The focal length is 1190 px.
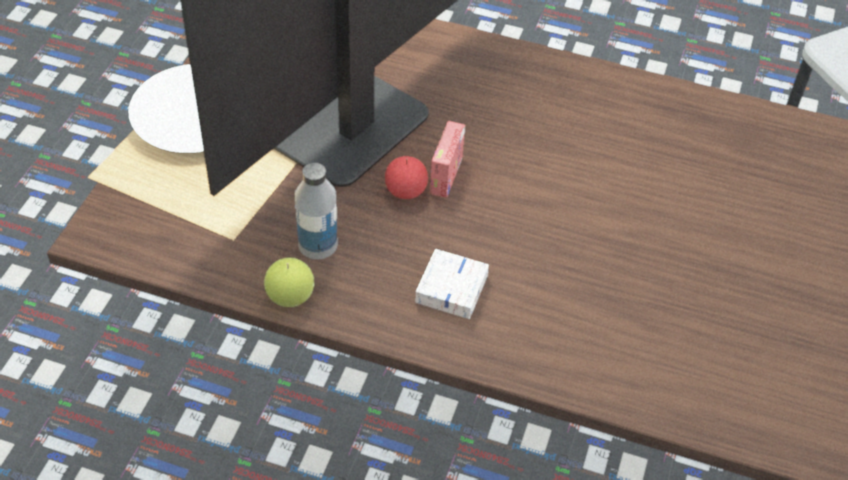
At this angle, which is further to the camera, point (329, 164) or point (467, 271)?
point (329, 164)

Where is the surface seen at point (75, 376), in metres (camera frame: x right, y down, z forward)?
(-0.727, 0.285, 2.478)

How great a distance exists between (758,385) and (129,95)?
1.98 metres

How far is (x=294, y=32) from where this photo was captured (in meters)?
1.57

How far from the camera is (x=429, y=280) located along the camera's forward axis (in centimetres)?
160.9

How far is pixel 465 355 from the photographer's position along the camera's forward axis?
5.127 ft

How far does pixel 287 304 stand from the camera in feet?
5.17

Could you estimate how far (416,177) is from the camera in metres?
1.70

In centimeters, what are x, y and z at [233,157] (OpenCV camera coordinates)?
(-25.8, -11.2, 160.6)

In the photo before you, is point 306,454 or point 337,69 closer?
point 337,69

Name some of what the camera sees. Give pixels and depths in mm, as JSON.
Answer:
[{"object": "box", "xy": [447, 159], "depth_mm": 1695}]

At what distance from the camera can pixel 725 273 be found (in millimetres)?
1668

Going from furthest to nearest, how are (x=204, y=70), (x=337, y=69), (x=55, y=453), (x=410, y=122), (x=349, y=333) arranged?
1. (x=55, y=453)
2. (x=410, y=122)
3. (x=337, y=69)
4. (x=349, y=333)
5. (x=204, y=70)

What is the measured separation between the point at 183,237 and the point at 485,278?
43.0 cm

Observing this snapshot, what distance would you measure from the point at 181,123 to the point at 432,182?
405 mm

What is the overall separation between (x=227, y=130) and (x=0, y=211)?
1.41 metres

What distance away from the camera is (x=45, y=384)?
2.46 metres

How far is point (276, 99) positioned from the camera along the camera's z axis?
63.80 inches
